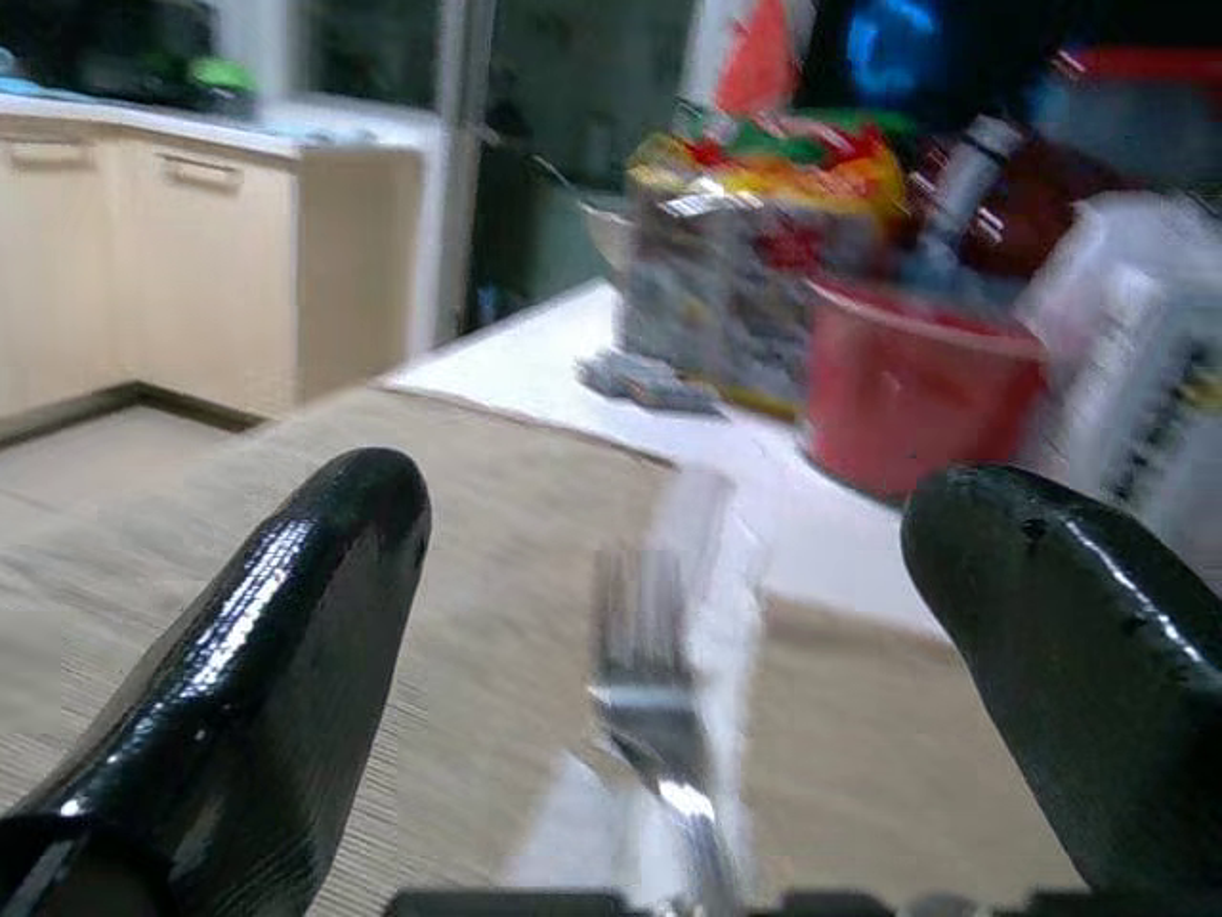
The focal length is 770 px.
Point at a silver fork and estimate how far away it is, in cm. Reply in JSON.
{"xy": [642, 688], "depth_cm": 20.3}
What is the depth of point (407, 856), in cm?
14.8
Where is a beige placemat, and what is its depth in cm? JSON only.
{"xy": [485, 707], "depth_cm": 18.9}
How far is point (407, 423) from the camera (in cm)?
34.3
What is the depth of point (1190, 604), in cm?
6.5
